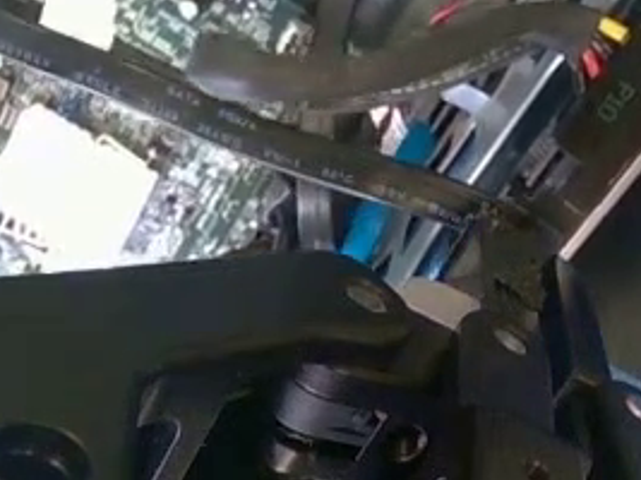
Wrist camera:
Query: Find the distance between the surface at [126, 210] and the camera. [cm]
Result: 33
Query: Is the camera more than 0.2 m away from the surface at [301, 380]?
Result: No.
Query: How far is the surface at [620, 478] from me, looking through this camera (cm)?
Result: 10
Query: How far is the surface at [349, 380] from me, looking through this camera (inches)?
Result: 4
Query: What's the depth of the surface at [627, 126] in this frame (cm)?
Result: 15
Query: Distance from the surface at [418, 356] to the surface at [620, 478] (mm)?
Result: 27
